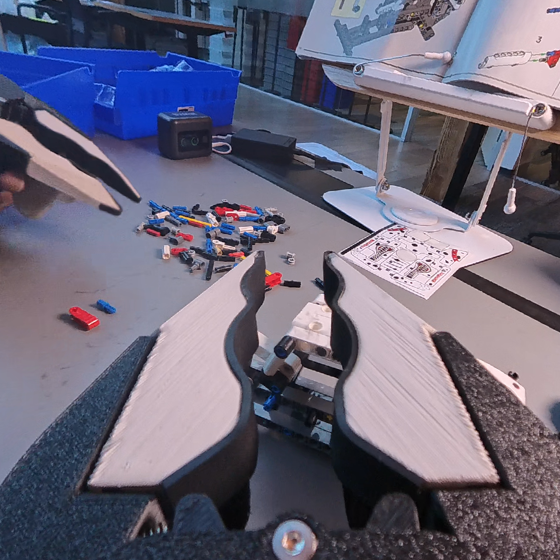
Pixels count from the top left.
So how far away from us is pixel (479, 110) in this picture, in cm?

That's 37.6cm.

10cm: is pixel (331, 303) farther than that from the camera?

yep

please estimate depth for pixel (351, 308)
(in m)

0.103m.

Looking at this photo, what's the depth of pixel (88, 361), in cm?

Maybe 25.8cm.

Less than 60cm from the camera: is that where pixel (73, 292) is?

yep

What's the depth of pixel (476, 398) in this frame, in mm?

Around 75mm.

